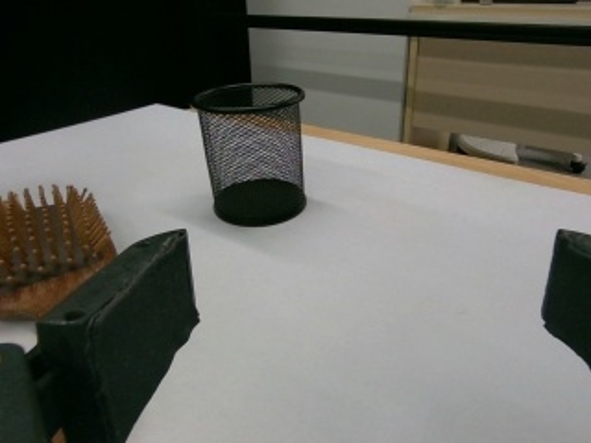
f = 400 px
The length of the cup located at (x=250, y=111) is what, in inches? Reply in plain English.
Along its longest axis, the cup located at (x=250, y=111) measures 5 inches.
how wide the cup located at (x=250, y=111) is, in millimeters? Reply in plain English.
The real-world width of the cup located at (x=250, y=111) is close to 77 millimeters.
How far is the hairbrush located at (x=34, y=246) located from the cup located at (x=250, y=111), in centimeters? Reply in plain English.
The distance separating the hairbrush located at (x=34, y=246) and the cup located at (x=250, y=111) is roughly 17 centimeters.
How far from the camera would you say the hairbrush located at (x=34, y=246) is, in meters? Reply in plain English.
The camera is separated from the hairbrush located at (x=34, y=246) by 0.26 meters.
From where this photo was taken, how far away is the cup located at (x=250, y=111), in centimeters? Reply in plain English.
The cup located at (x=250, y=111) lies at roughly 29 centimeters from the camera.
